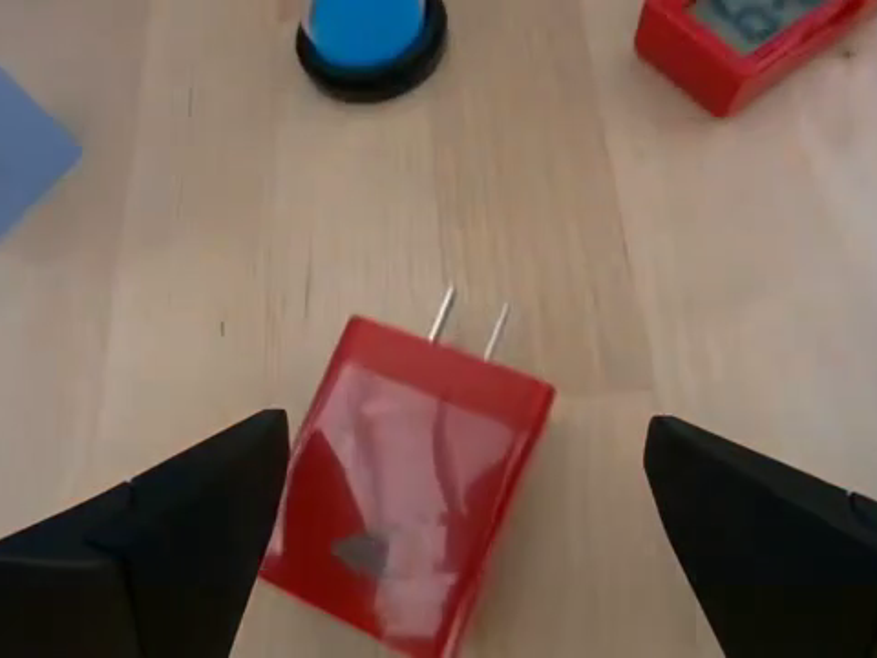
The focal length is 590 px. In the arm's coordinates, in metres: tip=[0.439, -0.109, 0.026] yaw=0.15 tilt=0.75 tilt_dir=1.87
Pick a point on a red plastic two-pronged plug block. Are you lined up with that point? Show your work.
Red plastic two-pronged plug block: pixel (413, 479)
Spot straight below the gripper: (464, 439)
Offset right in the image ≈ -0.010 m
Offset up in the image ≈ -0.008 m
Image right, in the arm's axes = (cos(yaw), sin(yaw)) = (cos(0.15), sin(0.15)) = (0.989, 0.149)
Image up, in the arm's axes = (-sin(yaw), cos(yaw)) = (-0.149, 0.989)
Move = offset right · image right + offset up · image up = -0.010 · (0.989, 0.149) + (-0.008) · (-0.149, 0.989) = (-0.009, -0.009) m
Target = tip + move = (0.439, -0.109) + (-0.009, -0.009) = (0.430, -0.118) m
Length of the move = √((-0.009)² + (-0.009)²) = 0.013 m
Lined up (within 0.02 m)? 0.013 < 0.02, so yes
